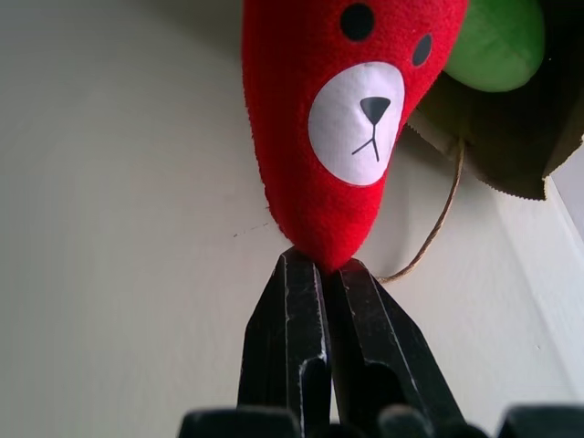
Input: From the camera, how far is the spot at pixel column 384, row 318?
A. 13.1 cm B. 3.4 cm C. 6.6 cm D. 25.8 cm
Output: C. 6.6 cm
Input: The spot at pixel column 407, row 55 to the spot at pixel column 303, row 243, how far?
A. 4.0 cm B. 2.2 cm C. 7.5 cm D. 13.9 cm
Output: A. 4.0 cm
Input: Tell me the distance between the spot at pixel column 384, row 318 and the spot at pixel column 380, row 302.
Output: 0.4 cm
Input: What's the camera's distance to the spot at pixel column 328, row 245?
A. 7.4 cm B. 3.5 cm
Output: A. 7.4 cm
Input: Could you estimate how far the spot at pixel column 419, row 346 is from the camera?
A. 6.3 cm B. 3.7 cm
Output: A. 6.3 cm
